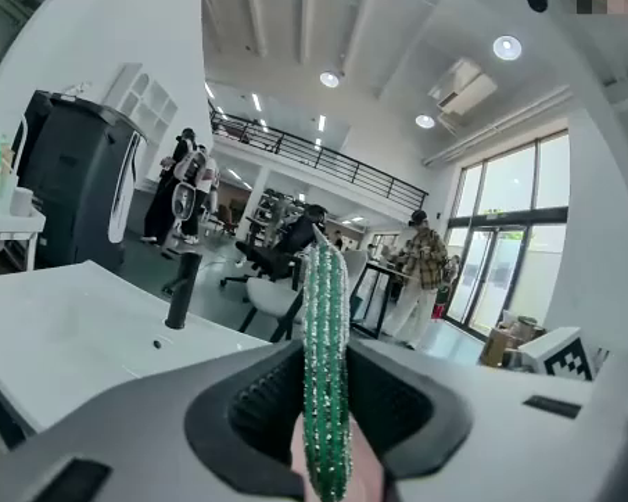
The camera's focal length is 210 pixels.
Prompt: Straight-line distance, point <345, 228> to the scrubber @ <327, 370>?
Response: 21.2 ft.

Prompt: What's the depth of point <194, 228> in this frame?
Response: 10.4 ft.

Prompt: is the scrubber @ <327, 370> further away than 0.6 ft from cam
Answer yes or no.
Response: No.

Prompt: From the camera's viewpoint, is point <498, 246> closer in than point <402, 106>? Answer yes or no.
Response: Yes.

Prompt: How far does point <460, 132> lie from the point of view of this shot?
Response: 14.8 ft.

